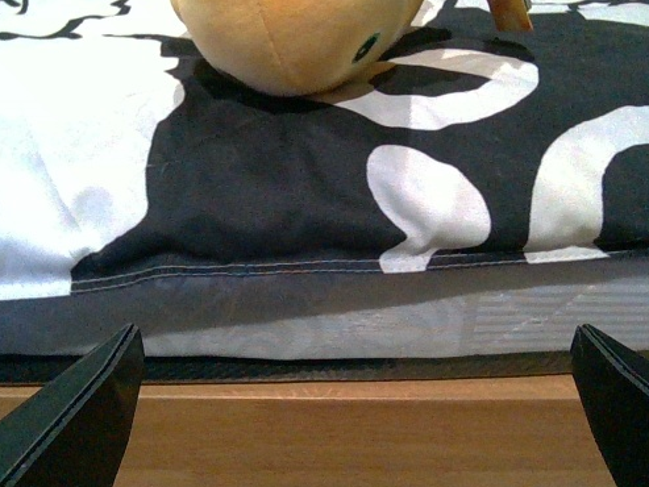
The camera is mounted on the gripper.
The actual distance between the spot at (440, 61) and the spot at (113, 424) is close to 0.250m.
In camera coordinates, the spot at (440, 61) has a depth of 0.278m.
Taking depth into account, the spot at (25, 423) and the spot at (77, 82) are 0.222m apart.
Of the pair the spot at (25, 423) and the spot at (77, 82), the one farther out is the spot at (77, 82).
